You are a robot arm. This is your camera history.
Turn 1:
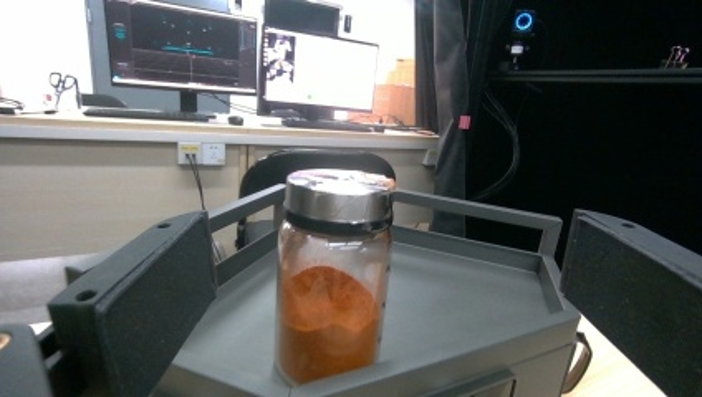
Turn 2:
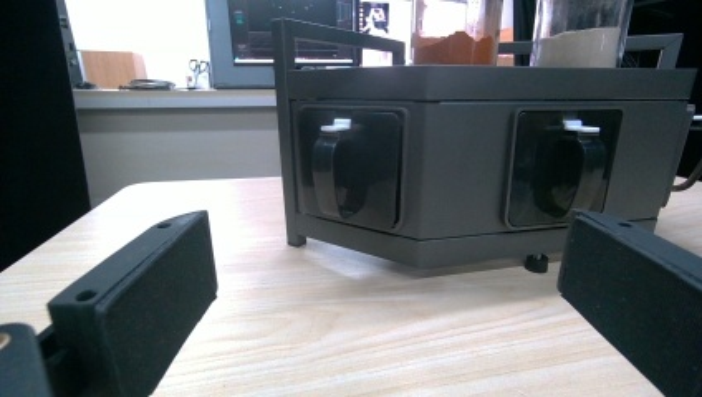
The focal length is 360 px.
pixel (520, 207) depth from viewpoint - 0.8 feet
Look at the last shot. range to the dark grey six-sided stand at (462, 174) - 0.7 feet
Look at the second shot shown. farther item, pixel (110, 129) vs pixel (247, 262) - Pixel (110, 129)
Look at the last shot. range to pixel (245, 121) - 5.0 feet
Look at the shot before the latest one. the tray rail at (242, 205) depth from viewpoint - 0.9 feet
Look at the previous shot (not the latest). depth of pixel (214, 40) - 5.4 feet
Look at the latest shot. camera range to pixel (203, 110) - 4.8 feet
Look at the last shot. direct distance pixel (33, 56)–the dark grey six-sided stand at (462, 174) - 4.5 feet
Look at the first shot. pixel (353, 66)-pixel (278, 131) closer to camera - Pixel (278, 131)
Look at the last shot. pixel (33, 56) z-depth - 3.5 feet
